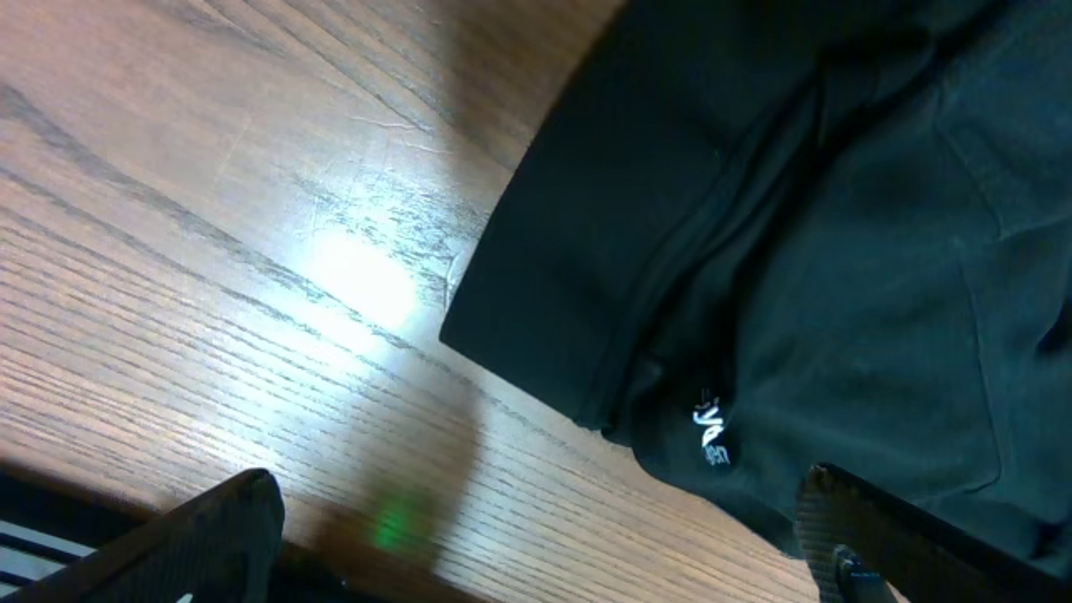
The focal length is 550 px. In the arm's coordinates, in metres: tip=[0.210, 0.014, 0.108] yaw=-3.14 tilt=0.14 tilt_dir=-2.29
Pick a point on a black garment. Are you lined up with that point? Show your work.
Black garment: pixel (776, 242)
Where the gripper would land: (509, 281)
Offset right in the image ≈ 0.091 m
Offset up in the image ≈ 0.021 m
Image right, in the arm's axes = (cos(yaw), sin(yaw)) = (cos(-3.14), sin(-3.14)) = (-1.000, -0.002)
Image up, in the arm's axes = (-sin(yaw), cos(yaw)) = (0.002, -1.000)
Move = offset right × image right + offset up × image up = 0.091 × (-1.000, -0.002) + 0.021 × (0.002, -1.000) = (-0.091, -0.021) m
Target = tip + move = (0.210, 0.014) + (-0.091, -0.021) = (0.119, -0.007) m
Distance to move = √((-0.091)² + (-0.021)²) = 0.093 m
Lined up (within 0.02 m)? 0.093 ≥ 0.02, so no
